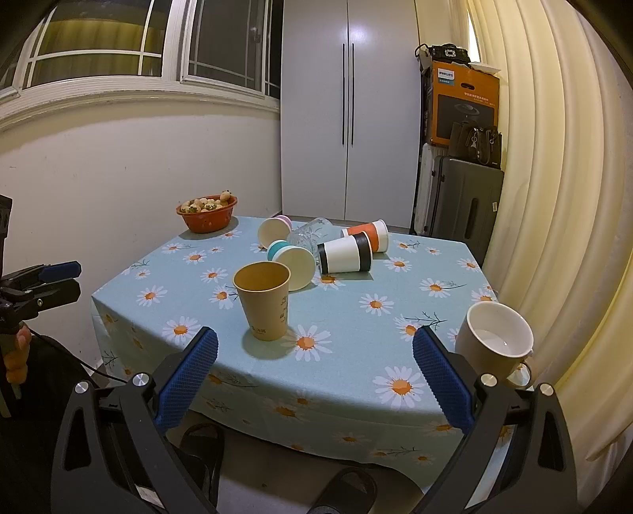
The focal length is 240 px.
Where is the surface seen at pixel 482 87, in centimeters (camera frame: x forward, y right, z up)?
(85.2, 96.6, 100.1)

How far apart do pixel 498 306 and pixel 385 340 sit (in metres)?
0.164

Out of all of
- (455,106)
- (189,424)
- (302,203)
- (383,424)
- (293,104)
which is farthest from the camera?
(302,203)

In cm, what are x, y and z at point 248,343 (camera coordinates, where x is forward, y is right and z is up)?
(29.9, -8.5, -10.6)

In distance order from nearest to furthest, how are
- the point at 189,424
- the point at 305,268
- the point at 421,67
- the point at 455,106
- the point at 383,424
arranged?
the point at 383,424, the point at 305,268, the point at 189,424, the point at 455,106, the point at 421,67

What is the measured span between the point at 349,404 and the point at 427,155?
1.557 m

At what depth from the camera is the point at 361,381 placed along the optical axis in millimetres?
249

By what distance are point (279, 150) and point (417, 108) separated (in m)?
1.086

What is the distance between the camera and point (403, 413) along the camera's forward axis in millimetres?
210

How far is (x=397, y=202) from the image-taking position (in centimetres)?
164.5

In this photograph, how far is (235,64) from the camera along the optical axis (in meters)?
1.026

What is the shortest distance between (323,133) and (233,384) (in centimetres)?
167.9

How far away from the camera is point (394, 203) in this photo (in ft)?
5.433

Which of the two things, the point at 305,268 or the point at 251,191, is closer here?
the point at 305,268

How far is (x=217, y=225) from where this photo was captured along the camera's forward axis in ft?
2.079

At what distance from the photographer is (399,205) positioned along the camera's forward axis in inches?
65.01

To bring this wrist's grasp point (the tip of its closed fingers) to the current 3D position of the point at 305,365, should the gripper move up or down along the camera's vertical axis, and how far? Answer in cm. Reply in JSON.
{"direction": "down", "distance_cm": 8.6}

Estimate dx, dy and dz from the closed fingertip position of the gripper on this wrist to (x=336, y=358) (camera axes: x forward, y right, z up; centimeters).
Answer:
(15.2, 2.7, -8.1)

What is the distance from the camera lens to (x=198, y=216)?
0.579 metres

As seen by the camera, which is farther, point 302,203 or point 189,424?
point 302,203

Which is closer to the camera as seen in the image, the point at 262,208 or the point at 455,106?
the point at 455,106

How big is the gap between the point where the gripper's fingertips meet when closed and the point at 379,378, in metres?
0.173

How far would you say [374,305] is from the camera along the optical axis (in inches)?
14.60

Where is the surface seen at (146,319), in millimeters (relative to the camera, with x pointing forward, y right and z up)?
(321, -273, -92)

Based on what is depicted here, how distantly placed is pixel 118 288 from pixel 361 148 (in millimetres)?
1608

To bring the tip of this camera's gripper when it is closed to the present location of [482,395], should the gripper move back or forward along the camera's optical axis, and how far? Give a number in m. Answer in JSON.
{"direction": "back", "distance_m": 0.073}

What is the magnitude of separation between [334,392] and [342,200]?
1.647 meters
